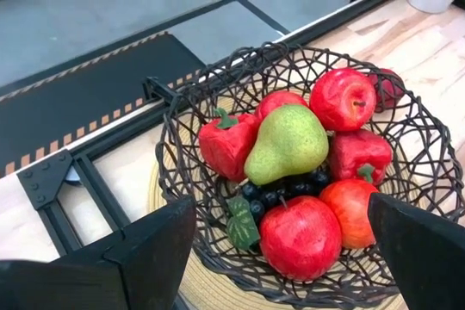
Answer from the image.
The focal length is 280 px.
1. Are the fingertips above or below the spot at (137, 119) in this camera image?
below
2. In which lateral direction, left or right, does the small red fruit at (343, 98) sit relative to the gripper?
right
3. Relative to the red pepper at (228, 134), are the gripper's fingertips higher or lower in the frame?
lower
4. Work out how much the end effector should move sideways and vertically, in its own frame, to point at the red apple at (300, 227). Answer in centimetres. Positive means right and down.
+3.0, +9.4
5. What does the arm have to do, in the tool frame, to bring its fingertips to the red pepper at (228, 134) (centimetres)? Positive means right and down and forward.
-4.2, +2.5, +19.9
